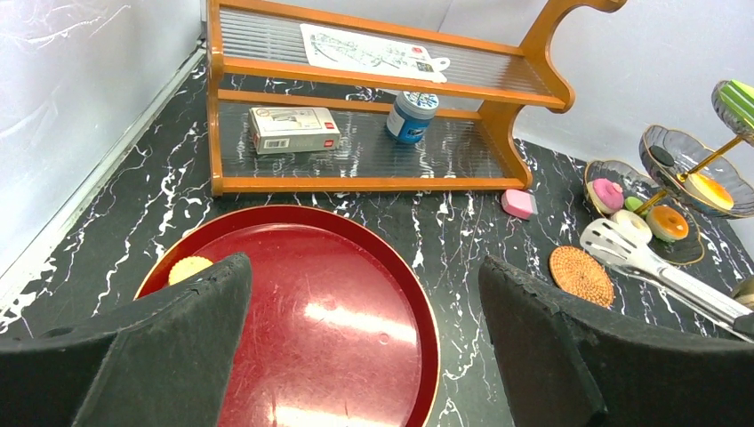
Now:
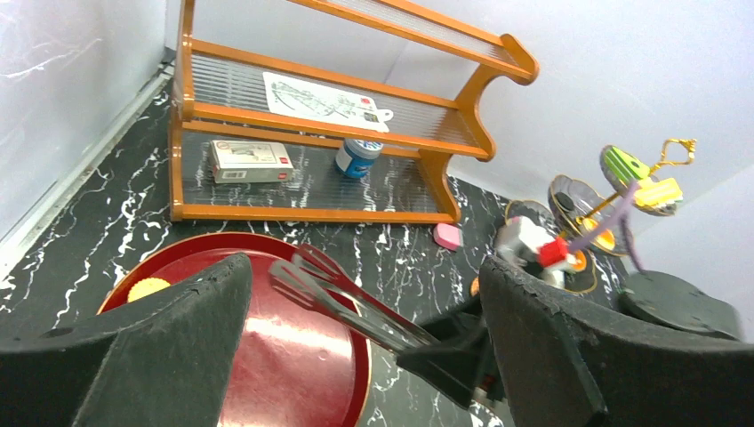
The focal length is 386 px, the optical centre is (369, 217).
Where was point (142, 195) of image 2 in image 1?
[182, 170]
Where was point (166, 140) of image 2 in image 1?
[205, 114]
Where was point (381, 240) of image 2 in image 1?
[443, 210]
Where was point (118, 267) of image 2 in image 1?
[159, 246]
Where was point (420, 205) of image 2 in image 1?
[483, 170]
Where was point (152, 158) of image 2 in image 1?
[191, 133]
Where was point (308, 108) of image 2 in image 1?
[353, 59]
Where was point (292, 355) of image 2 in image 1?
[348, 339]
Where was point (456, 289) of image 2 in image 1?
[532, 263]
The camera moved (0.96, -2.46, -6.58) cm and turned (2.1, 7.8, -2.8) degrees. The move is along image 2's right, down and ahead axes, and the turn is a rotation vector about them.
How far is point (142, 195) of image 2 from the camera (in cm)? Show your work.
Same point in image 1: (182, 170)
Lens distortion: small
With the camera's turn undone = (182, 170) rotated by (-2.1, -7.8, 2.8) degrees = (116, 170)
Shift in x = 116 - 142 = -26 px
Pixels from centre = 116 - 369 = -253 px
Depth = (focal length * move right - pixels from centre * move ahead) / shift = (386 * 0.96 - (-253) * (-6.58)) / (-26) = (370.56 - 1664.74) / (-26) = -1294.18 / (-26) = 49.8 cm
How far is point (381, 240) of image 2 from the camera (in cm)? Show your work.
Same point in image 1: (443, 210)
Lens distortion: small
With the camera's turn undone = (443, 210) rotated by (-2.1, -7.8, 2.8) degrees = (390, 226)
Shift in y = 226 - 240 = -14 px
Pixels from centre = 226 - 217 = 9 px
Depth = (focal length * move down - pixels from centre * move ahead) / shift = (386 * (-2.46) - 9 * (-6.58)) / (-14) = (-949.56 - (-59.22)) / (-14) = -890.34 / (-14) = 63.6 cm
